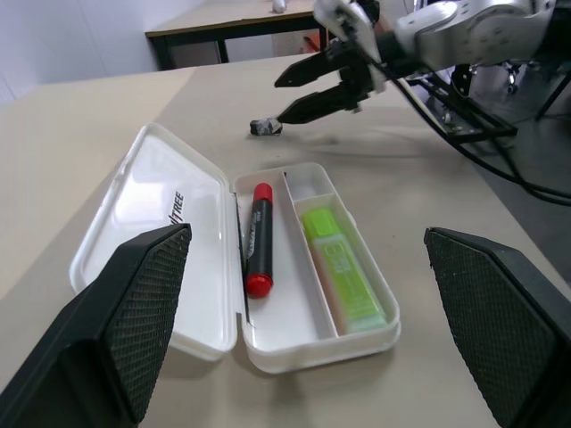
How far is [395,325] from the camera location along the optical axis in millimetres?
185

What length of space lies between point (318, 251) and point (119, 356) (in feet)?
0.60

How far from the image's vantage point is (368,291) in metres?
0.20

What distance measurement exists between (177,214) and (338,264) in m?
0.11

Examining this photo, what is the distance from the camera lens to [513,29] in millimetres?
295

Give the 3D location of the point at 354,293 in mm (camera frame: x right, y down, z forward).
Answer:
(41, 45, 203)

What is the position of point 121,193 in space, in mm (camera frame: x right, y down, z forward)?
(-93, -13, 200)

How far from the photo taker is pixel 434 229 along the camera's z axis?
10.2 cm

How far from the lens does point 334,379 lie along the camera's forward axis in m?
0.18

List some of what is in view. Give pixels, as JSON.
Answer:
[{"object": "dark-framed table", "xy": [232, 22]}]

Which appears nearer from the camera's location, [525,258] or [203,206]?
[525,258]

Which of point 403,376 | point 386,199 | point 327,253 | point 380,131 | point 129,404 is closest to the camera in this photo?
point 129,404

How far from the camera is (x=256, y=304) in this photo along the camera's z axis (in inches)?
8.58

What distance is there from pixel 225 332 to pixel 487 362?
0.14 metres

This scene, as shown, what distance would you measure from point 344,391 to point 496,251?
132 mm

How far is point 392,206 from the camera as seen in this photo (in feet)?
0.97

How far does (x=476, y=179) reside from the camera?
12.23 inches

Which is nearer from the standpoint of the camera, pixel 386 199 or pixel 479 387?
pixel 479 387
